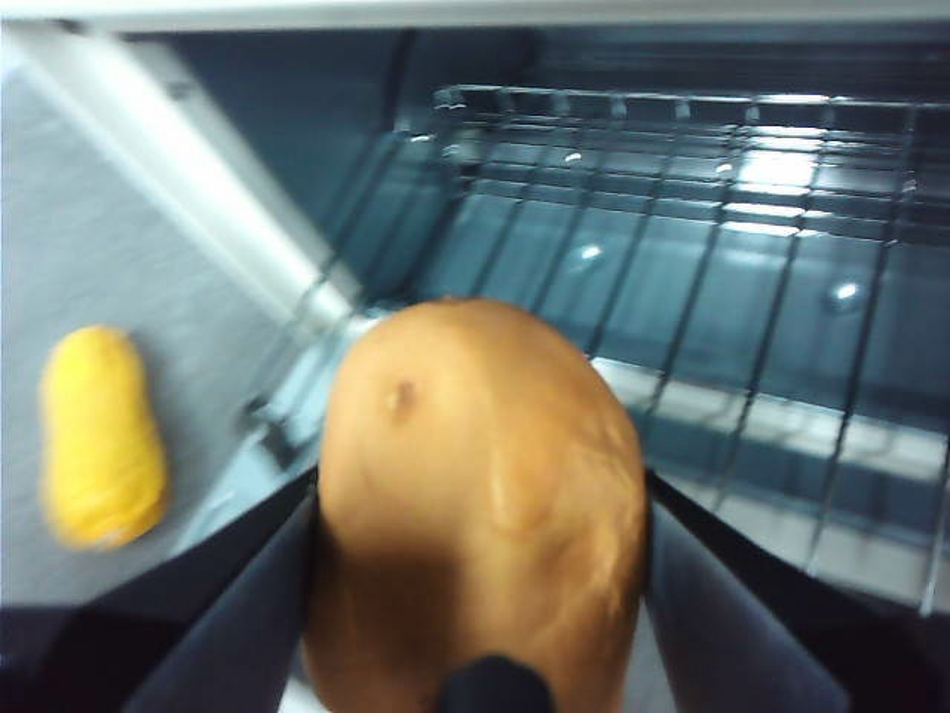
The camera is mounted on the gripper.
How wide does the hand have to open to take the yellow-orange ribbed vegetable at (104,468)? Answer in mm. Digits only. 51
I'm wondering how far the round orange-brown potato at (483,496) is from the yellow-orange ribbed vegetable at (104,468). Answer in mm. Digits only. 267
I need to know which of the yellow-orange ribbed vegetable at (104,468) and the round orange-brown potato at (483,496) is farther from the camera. yellow-orange ribbed vegetable
